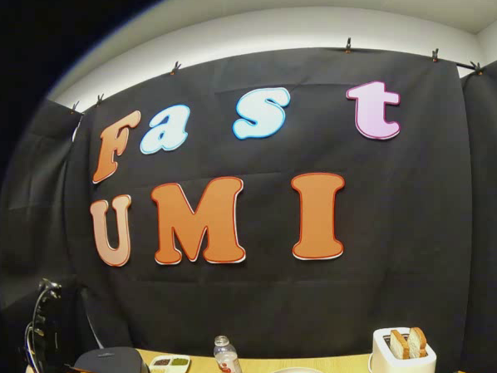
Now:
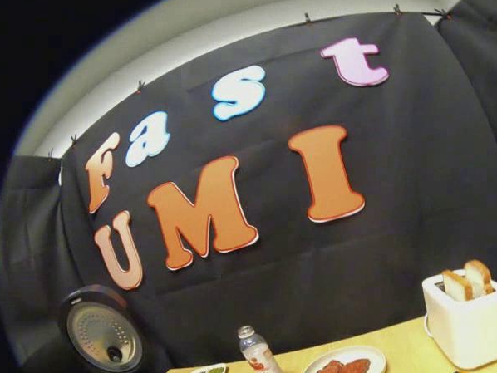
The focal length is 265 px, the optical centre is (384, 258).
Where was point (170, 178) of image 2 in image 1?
[178, 179]
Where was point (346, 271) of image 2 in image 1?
[312, 303]
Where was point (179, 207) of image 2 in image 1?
[180, 210]
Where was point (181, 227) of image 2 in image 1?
[177, 228]
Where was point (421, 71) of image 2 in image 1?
[430, 133]
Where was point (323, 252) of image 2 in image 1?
[297, 284]
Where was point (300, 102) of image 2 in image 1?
[313, 141]
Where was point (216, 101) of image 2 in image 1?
[238, 116]
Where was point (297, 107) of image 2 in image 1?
[309, 146]
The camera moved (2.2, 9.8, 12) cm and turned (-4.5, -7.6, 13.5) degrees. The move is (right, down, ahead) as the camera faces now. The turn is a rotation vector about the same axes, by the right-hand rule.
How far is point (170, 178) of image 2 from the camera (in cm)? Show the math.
Same point in image 1: (178, 179)
Lens distortion: too large to triangulate
Depth by eye ≈ 60.2 cm
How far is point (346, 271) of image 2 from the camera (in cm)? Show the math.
Same point in image 1: (312, 303)
Lens distortion: too large to triangulate
Depth by eye ≈ 75.7 cm
